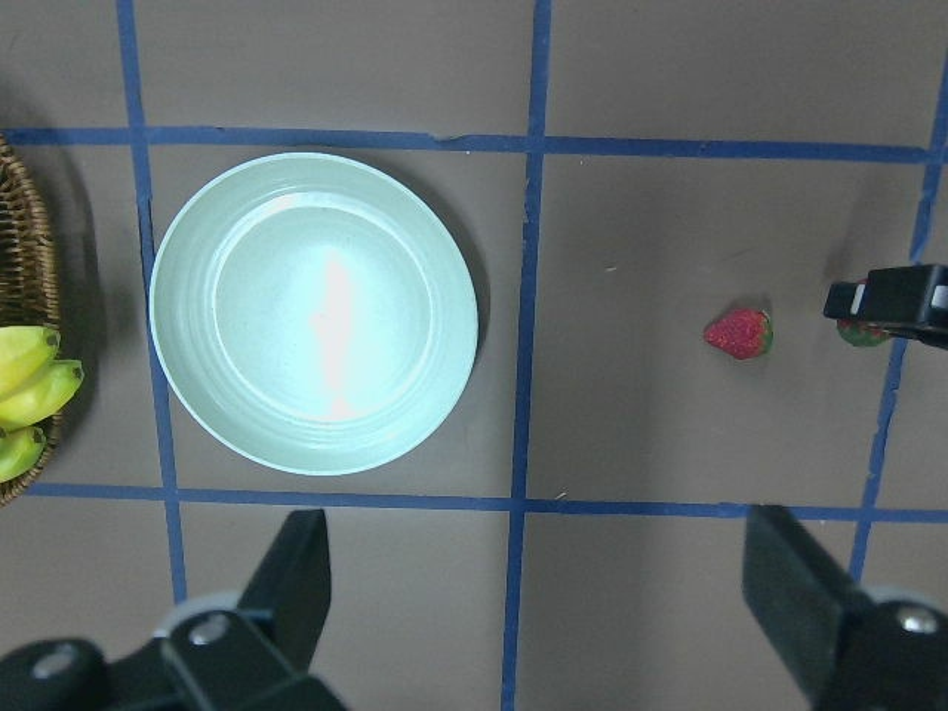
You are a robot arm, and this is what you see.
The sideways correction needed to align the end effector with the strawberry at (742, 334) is 5.3in right.
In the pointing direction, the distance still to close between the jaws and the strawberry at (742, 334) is 10.3in.
